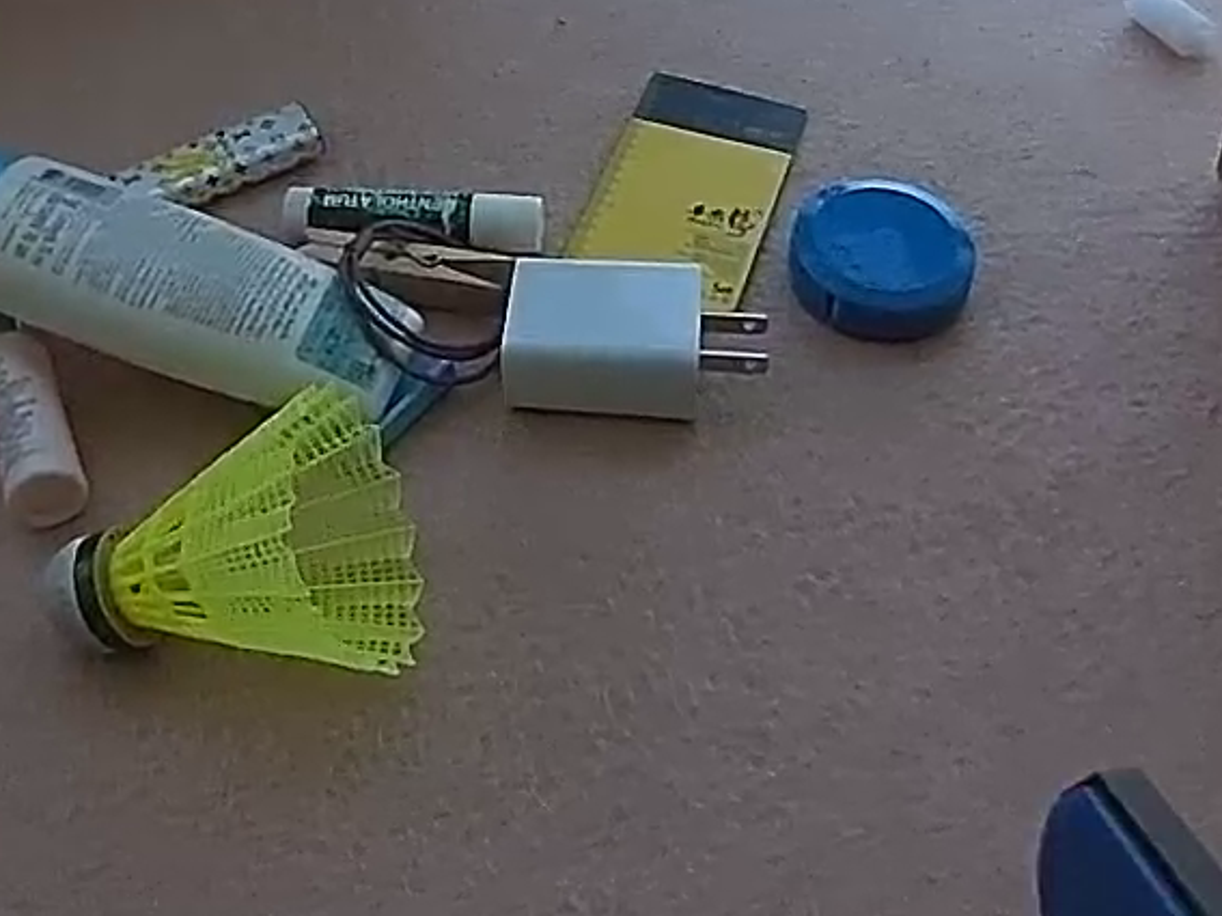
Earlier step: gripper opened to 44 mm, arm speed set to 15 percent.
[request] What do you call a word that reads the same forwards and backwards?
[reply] A palindrome
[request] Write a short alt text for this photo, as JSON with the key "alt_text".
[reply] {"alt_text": "A shuttlecock, a white plug adapter, a blue round lid and other small items on a brownish surface"}
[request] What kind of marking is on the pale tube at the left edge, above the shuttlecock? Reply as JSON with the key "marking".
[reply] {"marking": "small printed text"}
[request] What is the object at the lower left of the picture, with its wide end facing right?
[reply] It is a yellow-green shuttlecock with a white tip.
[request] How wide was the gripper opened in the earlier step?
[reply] The gripper was opened to 44 mm.
